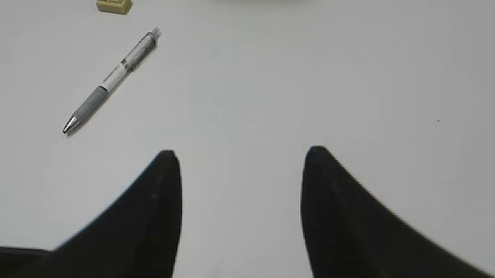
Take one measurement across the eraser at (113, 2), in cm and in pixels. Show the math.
Actual span ≈ 3.6 cm
Edge pixels: (98, 0), (130, 5)
Span in pixels = √((130 - 98)² + (5 - 0)²) = 32 px
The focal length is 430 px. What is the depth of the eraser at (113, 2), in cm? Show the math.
Distance from the camera = focal length · actual span / span in pixels = 430 · 3.6 / 32 = 48.4 cm
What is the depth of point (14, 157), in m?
0.383
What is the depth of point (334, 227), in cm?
9.0
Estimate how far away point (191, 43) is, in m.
0.464
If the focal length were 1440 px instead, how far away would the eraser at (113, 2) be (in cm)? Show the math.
Distance from the camera = focal length · actual span / span in pixels = 1440 · 3.6 / 32 = 162.0 cm
